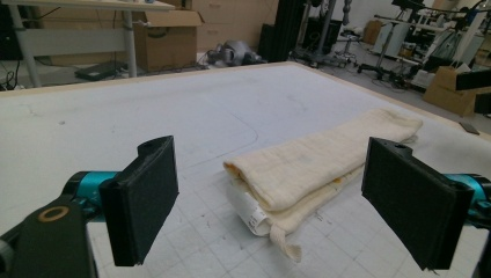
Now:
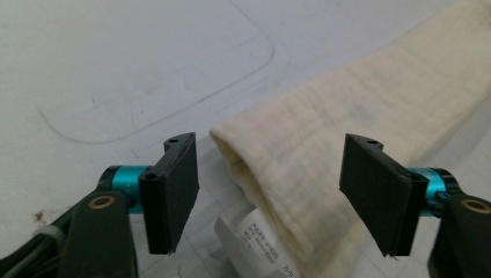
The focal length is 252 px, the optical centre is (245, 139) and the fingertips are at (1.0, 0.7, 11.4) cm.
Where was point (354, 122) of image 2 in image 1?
[300, 161]
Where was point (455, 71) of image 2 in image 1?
[361, 139]
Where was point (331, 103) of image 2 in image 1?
[287, 153]
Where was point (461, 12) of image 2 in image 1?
[370, 114]
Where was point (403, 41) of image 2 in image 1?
[333, 128]
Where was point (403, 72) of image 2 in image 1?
[329, 140]
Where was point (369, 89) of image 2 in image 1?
[309, 148]
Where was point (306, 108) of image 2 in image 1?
[272, 155]
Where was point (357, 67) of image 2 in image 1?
[303, 139]
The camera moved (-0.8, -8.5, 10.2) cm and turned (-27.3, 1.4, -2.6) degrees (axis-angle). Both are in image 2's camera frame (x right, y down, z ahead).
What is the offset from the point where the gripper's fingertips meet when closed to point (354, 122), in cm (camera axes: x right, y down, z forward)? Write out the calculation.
Match in image 1: (300, 161)
Lens distortion: small
With the camera's turn undone = (300, 161) rotated by (27.3, -1.4, 2.6) degrees = (299, 38)
Shift in y = 38 - 122 = -84 px
Pixels from centre = 38 - 139 = -101 px
Depth = (focal length · move down - pixels from centre · move ahead) / shift = (252 · (-8.5) - (-101) · 10.2) / (-84) = (-2142 - (-1030.2)) / (-84) = -1111.8 / (-84) = 13.2 cm
Right of the camera = (x - centre x) · depth / focal length = (354 - 245) · 13.2 / 252 = 5.7 cm
Down from the camera = (y - centre y) · depth / focal length = (122 - 139) · 13.2 / 252 = -0.9 cm
Offset = (right, down, depth) - fingertips = (5.7, -0.9, 13.2) - (1.0, 0.7, 11.4) = (4.7, -1.6, 1.8) cm
Would closing now pinch that exact spot? no
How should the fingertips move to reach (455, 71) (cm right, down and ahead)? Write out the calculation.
Match in image 1: (361, 139)
Lens distortion: small
With the camera's turn undone = (361, 139) rotated by (27.3, -1.4, 2.6) degrees = (370, 16)
Shift in x = 370 - 455 = -85 px
Pixels from centre = 370 - 245 = 125 px
Depth = (focal length · move right - pixels from centre · move ahead) / shift = (252 · (-0.8) - 125 · 10.2) / (-85) = (-201.6 - 1275) / (-85) = -1476.6 / (-85) = 17.4 cm
Right of the camera ≈ 14.7 cm
Down from the camera ≈ -4.7 cm
Offset = (right, down, depth) - fingertips = (14.7, -4.7, 17.4) - (1.0, 0.7, 11.4) = (13.7, -5.4, 6.0) cm
Would closing now pinch that exact spot? no
